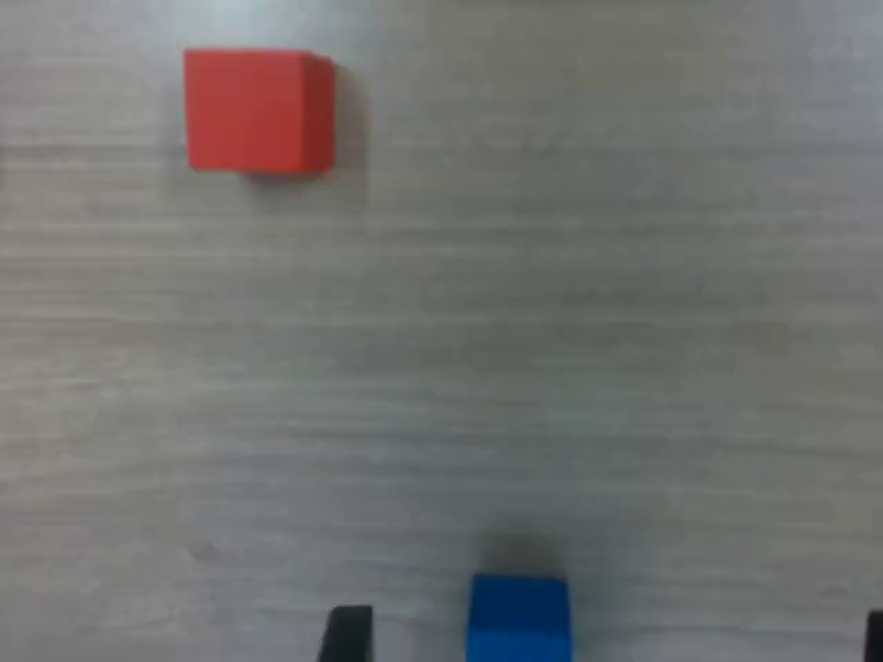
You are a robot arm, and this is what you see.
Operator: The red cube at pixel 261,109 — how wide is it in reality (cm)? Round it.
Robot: 3
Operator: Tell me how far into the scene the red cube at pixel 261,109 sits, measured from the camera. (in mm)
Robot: 175
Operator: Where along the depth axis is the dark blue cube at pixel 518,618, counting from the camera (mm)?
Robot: 206
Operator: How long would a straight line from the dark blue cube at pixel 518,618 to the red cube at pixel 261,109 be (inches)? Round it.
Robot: 5
